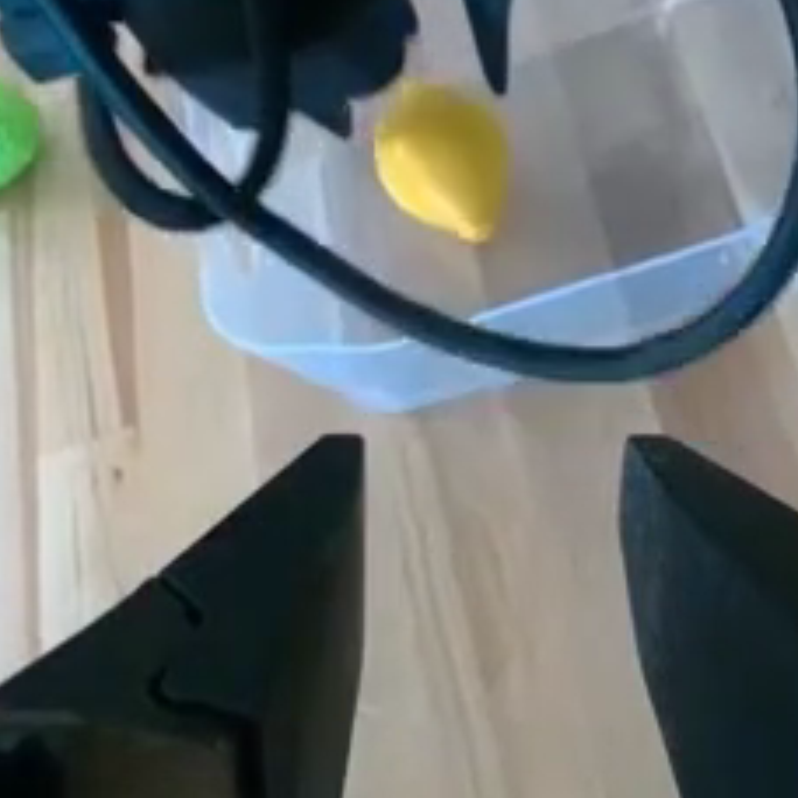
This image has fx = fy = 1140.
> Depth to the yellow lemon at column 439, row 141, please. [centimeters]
37.7cm.
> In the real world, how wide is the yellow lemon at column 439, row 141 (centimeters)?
4.6cm.
